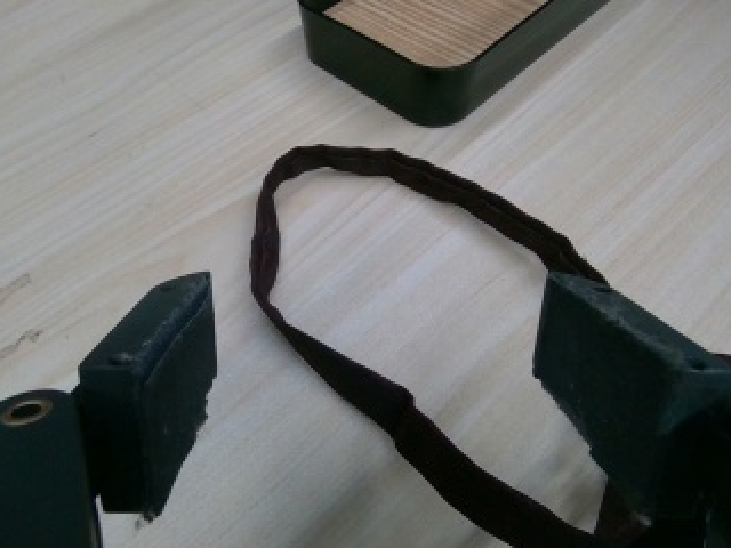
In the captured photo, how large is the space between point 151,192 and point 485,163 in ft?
0.467

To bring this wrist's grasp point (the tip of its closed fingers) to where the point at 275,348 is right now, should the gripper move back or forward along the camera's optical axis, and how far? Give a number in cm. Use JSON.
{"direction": "forward", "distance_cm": 5.5}

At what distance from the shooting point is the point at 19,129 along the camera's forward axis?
0.757 ft

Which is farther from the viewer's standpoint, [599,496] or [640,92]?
[640,92]

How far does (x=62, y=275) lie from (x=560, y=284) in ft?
0.592

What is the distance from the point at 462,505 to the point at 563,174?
135 millimetres

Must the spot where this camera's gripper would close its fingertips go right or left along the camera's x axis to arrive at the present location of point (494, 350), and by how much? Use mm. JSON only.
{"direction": "right", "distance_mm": 40}

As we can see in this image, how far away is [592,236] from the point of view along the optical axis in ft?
0.628

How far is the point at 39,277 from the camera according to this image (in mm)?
186

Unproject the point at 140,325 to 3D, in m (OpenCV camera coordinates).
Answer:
(-0.035, 0.008, 0.075)

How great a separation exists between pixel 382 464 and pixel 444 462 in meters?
0.018

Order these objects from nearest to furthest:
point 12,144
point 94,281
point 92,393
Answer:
point 92,393, point 94,281, point 12,144

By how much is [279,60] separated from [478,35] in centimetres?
9.9

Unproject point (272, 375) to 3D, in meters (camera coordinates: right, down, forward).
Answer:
(-0.031, 0.034, 0.164)

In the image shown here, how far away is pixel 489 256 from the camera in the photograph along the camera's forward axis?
18.7 cm

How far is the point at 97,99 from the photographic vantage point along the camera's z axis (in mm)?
240

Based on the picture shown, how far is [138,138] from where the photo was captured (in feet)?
0.736

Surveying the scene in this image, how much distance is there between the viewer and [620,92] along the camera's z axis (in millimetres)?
232

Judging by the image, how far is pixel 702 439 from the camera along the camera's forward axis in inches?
2.74

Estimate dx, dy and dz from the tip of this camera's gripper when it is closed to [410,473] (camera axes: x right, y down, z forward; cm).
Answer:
(1.1, 5.2, 3.4)

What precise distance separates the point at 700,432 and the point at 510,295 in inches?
4.34

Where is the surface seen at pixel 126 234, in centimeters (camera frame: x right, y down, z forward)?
(-9.8, -1.6, 19.6)

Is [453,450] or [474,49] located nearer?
[453,450]

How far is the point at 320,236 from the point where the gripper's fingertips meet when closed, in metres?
0.085

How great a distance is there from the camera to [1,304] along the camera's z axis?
0.180 m

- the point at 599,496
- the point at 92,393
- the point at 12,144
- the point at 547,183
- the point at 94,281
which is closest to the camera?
the point at 92,393

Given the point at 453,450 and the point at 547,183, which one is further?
the point at 547,183
